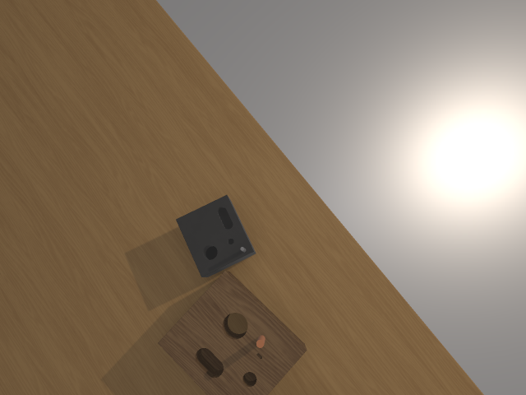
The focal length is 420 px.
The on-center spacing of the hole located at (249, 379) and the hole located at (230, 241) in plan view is 20.5 centimeters.
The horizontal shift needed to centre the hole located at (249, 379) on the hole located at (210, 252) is 19.6 centimeters.
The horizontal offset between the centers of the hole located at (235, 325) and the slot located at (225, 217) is 16.5 centimeters.
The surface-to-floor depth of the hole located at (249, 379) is 3.7 centimeters.
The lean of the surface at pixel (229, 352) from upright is 90 deg.
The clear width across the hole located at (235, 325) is 3.8 centimeters.
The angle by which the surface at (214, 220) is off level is 0 deg.
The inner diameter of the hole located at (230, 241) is 1.0 centimeters.
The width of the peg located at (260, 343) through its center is 1.1 centimeters.
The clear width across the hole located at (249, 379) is 2.1 centimeters.
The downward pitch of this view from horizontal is 79 deg.
